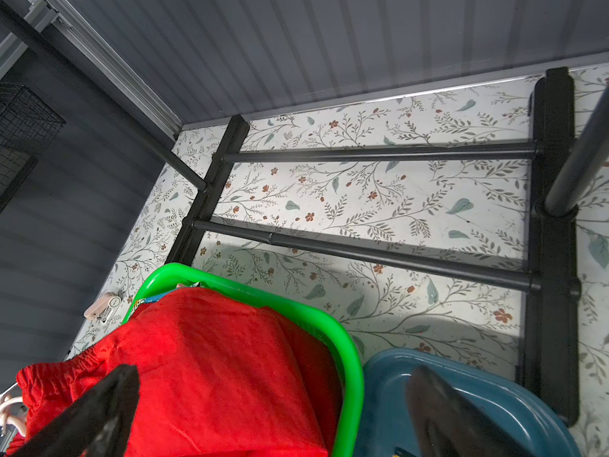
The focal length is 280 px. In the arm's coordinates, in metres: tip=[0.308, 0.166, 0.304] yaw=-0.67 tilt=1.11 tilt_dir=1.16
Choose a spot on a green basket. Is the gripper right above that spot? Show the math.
Green basket: pixel (308, 317)
Spot straight below the gripper: (395, 409)
Gap right in the picture ~ -0.061 m
Gap up in the picture ~ 0.077 m
Picture right, in the arm's axes = (cos(yaw), sin(yaw)) = (cos(-0.67), sin(-0.67)) = (0.784, -0.621)
Picture up, in the arm's axes = (-sin(yaw), cos(yaw)) = (0.621, 0.784)
Move = gap right * picture right + gap up * picture up = -0.061 * (0.784, -0.621) + 0.077 * (0.621, 0.784) = (0.000, 0.098) m
Goal = tip + move = (0.308, 0.166) + (0.000, 0.098) = (0.308, 0.264) m
Distance to move = sqrt(0.000**2 + 0.098**2) = 0.098 m
Lined up (within 0.02 m)? 0.098 >= 0.02, so no
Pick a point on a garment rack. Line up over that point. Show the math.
Garment rack: pixel (568, 160)
Spot straight below the gripper: (395, 409)
Gap right in the picture ~ 0.193 m
Gap up in the picture ~ 0.163 m
Picture right, in the arm's axes = (cos(yaw), sin(yaw)) = (cos(-0.67), sin(-0.67)) = (0.784, -0.621)
Picture up, in the arm's axes = (-sin(yaw), cos(yaw)) = (0.621, 0.784)
Move = gap right * picture right + gap up * picture up = 0.193 * (0.784, -0.621) + 0.163 * (0.621, 0.784) = (0.253, 0.008) m
Goal = tip + move = (0.308, 0.166) + (0.253, 0.008) = (0.561, 0.174) m
Distance to move = sqrt(0.253**2 + 0.008**2) = 0.253 m
Lined up before moving (within 0.02 m)? 0.253 >= 0.02, so no
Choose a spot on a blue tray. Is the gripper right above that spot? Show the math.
Blue tray: pixel (483, 395)
Spot straight below the gripper: (395, 409)
Gap right in the picture ~ 0.086 m
Gap up in the picture ~ 0.009 m
Picture right, in the arm's axes = (cos(yaw), sin(yaw)) = (cos(-0.67), sin(-0.67)) = (0.784, -0.621)
Picture up, in the arm's axes = (-sin(yaw), cos(yaw)) = (0.621, 0.784)
Move = gap right * picture right + gap up * picture up = 0.086 * (0.784, -0.621) + 0.009 * (0.621, 0.784) = (0.073, -0.046) m
Goal = tip + move = (0.308, 0.166) + (0.073, -0.046) = (0.381, 0.120) m
Distance to move = sqrt(0.073**2 + (-0.046)**2) = 0.086 m
Lined up (within 0.02 m)? 0.086 >= 0.02, so no
